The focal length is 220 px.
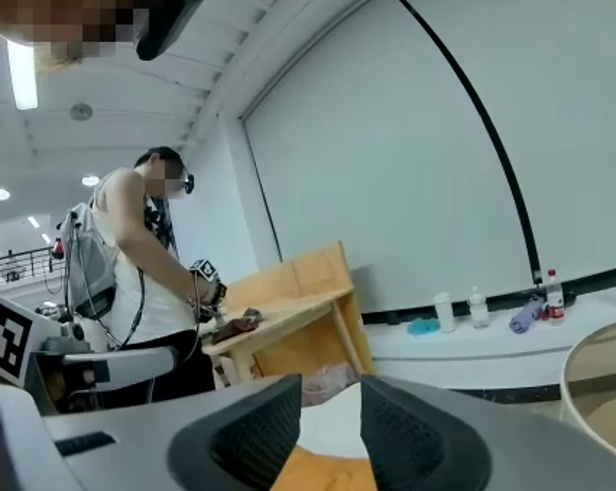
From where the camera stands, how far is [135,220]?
592 mm

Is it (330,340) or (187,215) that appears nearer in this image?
(330,340)

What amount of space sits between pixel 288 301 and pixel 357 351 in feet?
1.72

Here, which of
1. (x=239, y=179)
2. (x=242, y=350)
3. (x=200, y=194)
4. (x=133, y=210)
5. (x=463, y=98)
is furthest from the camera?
(x=200, y=194)

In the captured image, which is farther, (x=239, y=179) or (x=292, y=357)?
(x=239, y=179)

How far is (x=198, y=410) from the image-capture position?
0.06 meters

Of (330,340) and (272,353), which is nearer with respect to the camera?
(330,340)

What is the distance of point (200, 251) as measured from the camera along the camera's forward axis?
2.73m

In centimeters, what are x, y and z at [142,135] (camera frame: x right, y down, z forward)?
(-188.6, -129.2, 209.6)

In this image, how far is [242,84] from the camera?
5.666 ft

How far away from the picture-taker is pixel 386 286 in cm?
126.6

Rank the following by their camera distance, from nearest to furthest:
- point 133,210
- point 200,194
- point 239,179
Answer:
point 133,210
point 239,179
point 200,194

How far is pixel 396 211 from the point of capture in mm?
1174

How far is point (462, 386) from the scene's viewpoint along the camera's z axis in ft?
2.54

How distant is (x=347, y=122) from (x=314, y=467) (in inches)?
64.45

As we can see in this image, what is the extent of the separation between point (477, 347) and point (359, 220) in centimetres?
96.1

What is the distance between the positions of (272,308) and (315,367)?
1.929ft

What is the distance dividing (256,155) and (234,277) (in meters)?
1.19

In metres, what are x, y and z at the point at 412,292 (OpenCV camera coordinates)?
(0.605, 0.265, 1.151)

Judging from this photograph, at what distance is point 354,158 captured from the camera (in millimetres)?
1314

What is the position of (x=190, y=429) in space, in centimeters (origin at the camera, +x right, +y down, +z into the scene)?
(-3.7, 5.4, 4.9)

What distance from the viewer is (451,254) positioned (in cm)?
98.3

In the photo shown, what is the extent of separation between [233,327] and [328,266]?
26.77 inches
